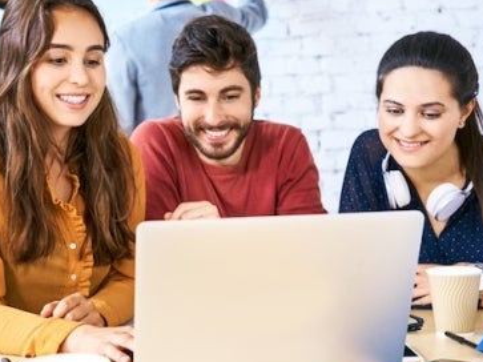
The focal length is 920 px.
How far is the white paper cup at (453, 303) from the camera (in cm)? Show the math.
Edge pixels: (453, 265), (453, 333)
True span ≈ 10.5 cm
Span in pixels = 333 - 265 = 68 px
Distance = focal length * true span / span in pixels = 920 * 10.5 / 68 = 142.1 cm
